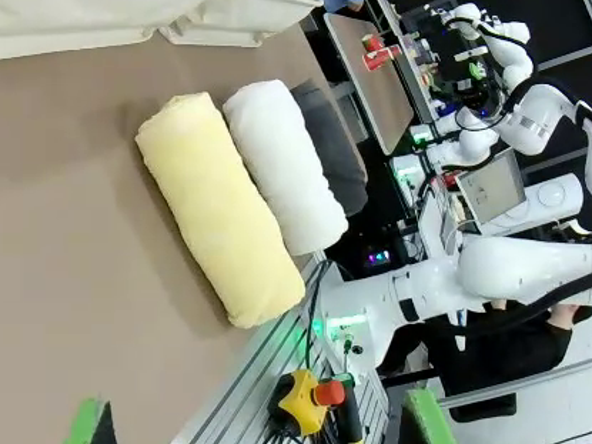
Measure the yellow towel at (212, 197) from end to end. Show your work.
Physical span: about 20.7 cm
Edges: (165, 106), (274, 316)
Span in the image = sqrt((274 - 165)^2 + (316 - 106)^2) = 237 px
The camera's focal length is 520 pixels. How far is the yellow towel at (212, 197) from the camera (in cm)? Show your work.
Depth = focal length * physical span / span in the image = 520 * 20.7 / 237 = 45.4 cm
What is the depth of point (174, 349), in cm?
41.4
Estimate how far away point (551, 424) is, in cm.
245.9
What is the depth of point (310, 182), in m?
0.59
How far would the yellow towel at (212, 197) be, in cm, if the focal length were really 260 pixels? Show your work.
Depth = focal length * physical span / span in the image = 260 * 20.7 / 237 = 22.7 cm
